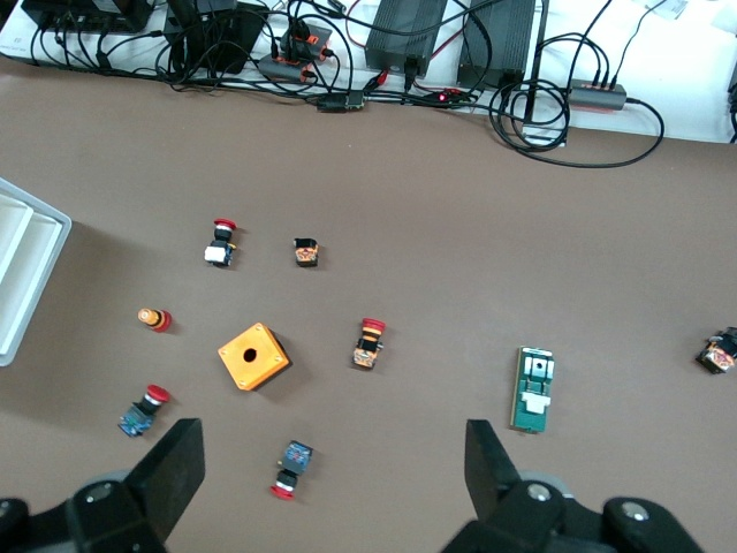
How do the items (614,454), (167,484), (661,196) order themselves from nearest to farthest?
(167,484), (614,454), (661,196)

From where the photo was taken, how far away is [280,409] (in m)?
0.708

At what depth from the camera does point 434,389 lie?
0.693 metres

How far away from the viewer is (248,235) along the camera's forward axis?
0.803 metres

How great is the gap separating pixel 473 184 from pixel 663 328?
14.92 inches

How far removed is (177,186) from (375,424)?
1.885 feet

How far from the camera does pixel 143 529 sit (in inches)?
3.46

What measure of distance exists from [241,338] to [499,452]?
60.5 cm

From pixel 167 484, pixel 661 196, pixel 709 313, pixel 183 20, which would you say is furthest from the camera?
pixel 183 20

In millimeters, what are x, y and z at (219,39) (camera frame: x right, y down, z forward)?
(-305, -485, 888)

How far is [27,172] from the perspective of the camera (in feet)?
2.936

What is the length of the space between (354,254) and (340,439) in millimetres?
304

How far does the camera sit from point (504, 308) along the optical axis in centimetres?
71.9

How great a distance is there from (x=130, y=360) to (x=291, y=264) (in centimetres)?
31.9

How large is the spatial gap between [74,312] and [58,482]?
28.1 cm

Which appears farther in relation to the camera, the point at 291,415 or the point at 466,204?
the point at 466,204

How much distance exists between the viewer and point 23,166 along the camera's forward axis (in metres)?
0.900

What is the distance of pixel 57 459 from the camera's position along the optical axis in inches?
28.41

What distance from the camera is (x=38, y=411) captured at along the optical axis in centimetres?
74.7

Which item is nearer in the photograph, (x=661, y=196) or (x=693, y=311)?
(x=693, y=311)

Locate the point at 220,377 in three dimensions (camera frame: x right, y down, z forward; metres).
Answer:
(-0.249, 0.157, 0.733)

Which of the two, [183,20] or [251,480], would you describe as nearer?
[251,480]

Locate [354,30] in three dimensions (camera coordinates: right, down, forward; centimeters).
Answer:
(-3.6, -51.8, 91.4)
